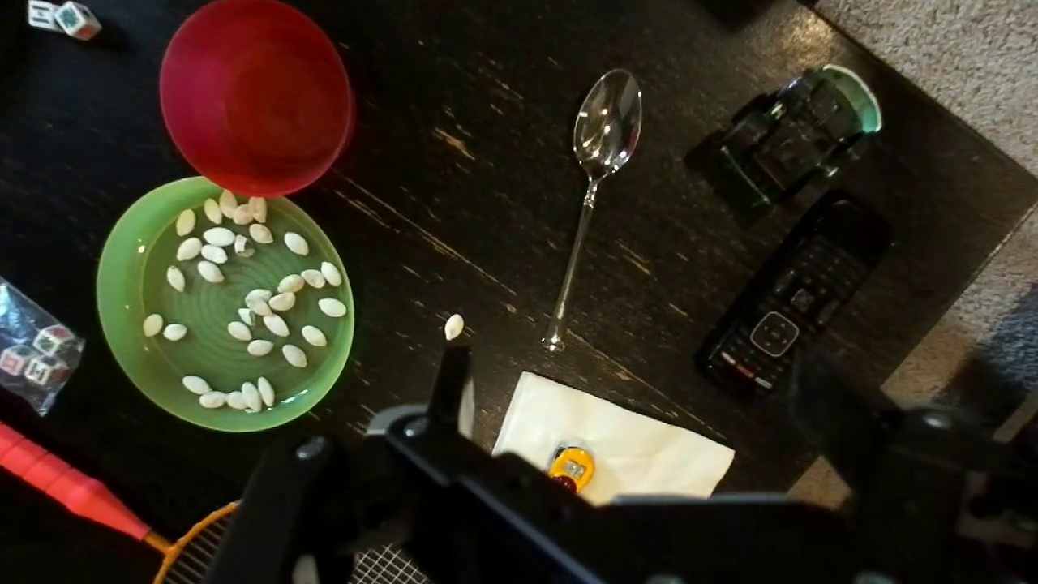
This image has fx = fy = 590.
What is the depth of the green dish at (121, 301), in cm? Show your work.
Physical span ≈ 18.6 cm
Edges: (97, 274), (352, 341)
Span in pixels = √((352 − 97)² + (341 − 274)²) = 264 px
Distance = focal length × physical span ÷ span in pixels = 590 × 18.6 ÷ 264 = 41.6 cm
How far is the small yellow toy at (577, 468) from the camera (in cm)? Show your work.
Physical span ≈ 3.2 cm
Edges: (555, 455), (592, 477)
Span in pixels = √((592 − 555)² + (477 − 455)²) = 43 px
Distance = focal length × physical span ÷ span in pixels = 590 × 3.2 ÷ 43 = 43.9 cm
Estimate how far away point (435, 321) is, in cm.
43.9
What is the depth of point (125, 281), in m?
0.433
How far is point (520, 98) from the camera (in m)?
0.405
